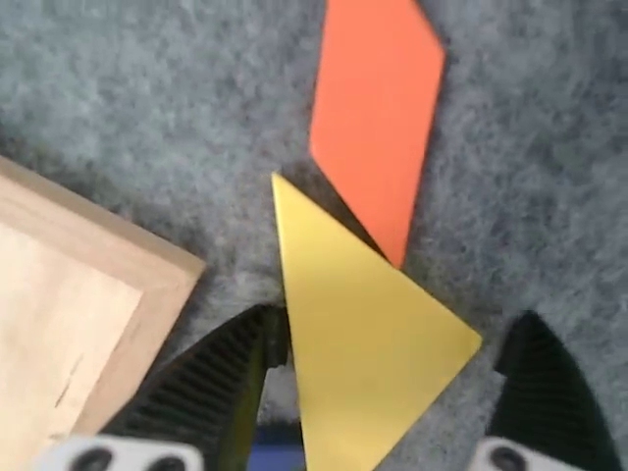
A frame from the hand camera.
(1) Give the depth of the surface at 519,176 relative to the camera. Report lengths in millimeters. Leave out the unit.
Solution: 105
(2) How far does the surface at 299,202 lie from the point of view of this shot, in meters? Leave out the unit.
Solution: 0.102
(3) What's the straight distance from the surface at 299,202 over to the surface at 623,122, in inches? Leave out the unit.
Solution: 3.0
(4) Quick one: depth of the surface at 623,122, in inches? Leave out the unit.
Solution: 4.0
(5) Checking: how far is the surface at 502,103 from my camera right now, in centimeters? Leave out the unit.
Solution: 10.0
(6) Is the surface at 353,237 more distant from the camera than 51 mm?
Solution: Yes.
